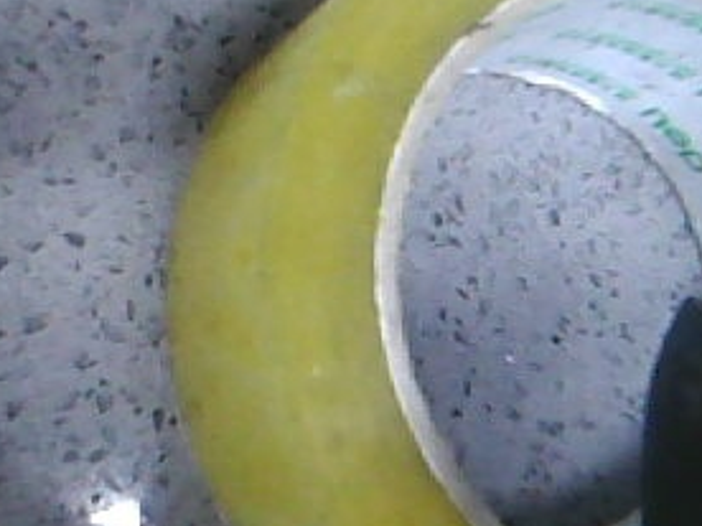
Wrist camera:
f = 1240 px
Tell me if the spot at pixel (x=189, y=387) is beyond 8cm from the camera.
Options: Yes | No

Yes

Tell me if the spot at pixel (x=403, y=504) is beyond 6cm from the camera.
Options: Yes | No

Yes

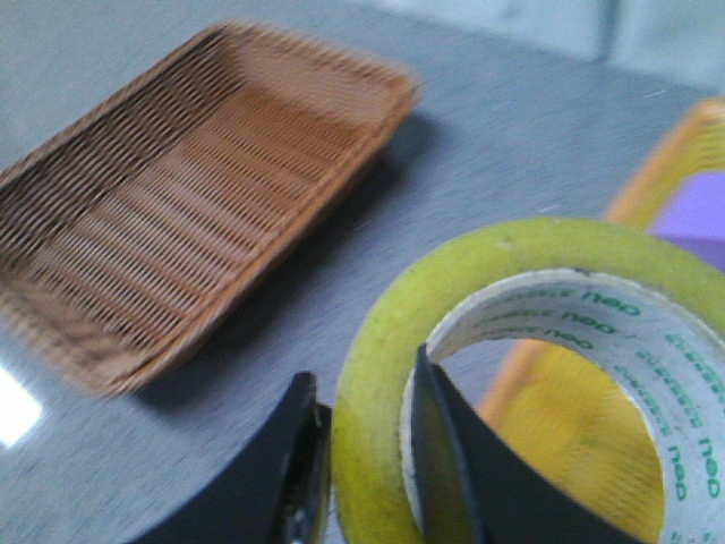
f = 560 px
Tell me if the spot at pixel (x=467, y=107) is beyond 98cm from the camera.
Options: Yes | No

No

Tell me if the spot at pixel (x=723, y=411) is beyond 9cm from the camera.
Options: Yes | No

Yes

